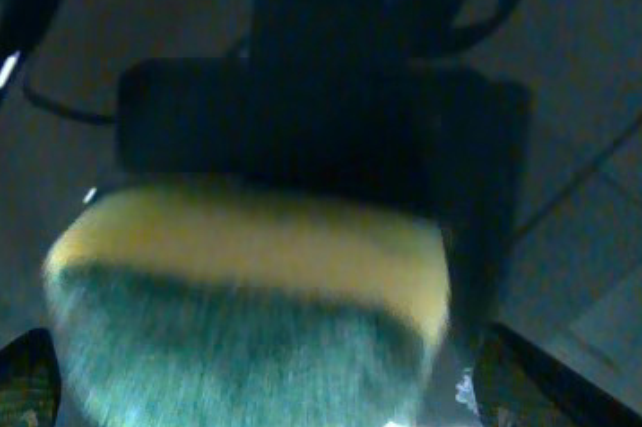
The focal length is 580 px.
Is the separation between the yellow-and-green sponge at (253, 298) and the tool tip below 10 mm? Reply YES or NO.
NO
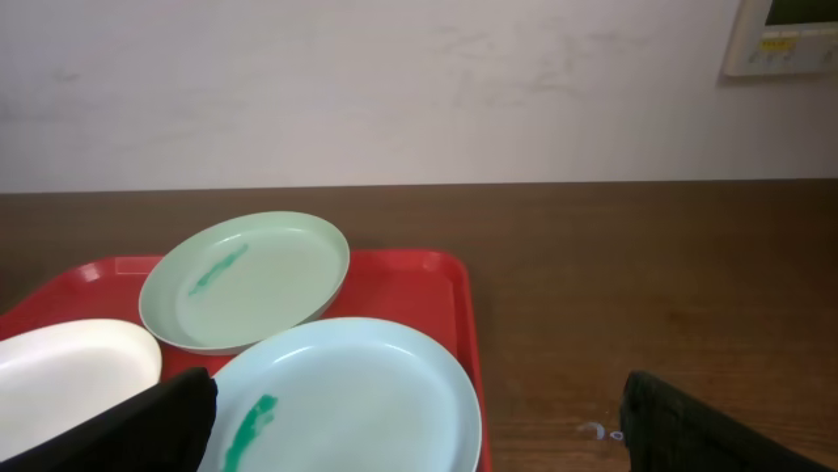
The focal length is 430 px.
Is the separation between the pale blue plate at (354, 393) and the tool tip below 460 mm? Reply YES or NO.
YES
